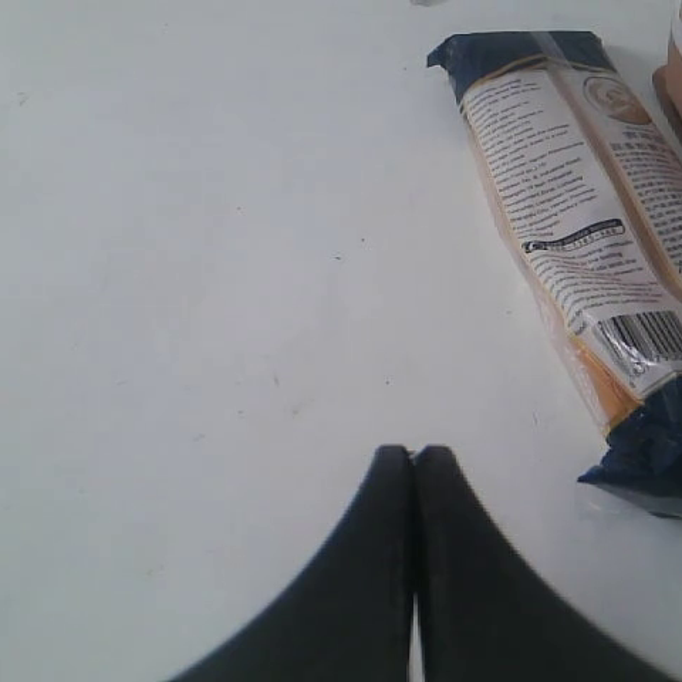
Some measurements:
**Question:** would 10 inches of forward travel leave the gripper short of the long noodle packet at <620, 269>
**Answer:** no

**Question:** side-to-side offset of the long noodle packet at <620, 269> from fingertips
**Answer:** 3.0 inches right

